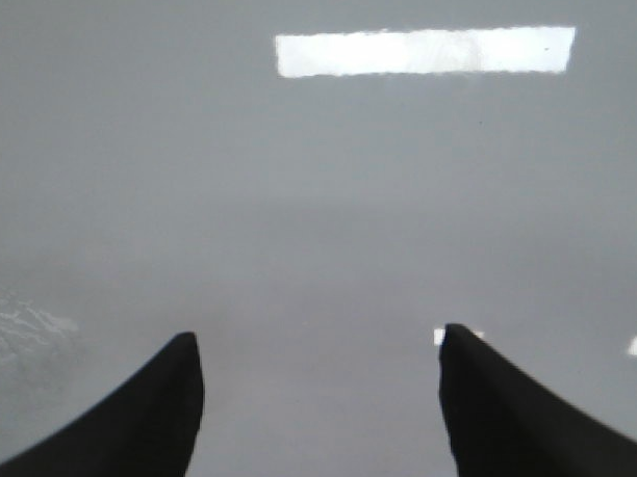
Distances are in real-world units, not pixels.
The Euclidean distance from pixel (184,324) to pixel (367,327) measures 11 centimeters.
The camera sees pixel (184,324) at a depth of 31 centimeters.
In camera coordinates, pixel (130,12) has a depth of 32 centimeters.
Measured in 3D, the distance from pixel (59,10) to pixel (378,355) is 29 centimeters.
The distance of pixel (201,310) from pixel (595,72) is about 27 centimeters.
Seen from the camera, pixel (59,10) lies at a depth of 32 centimeters.
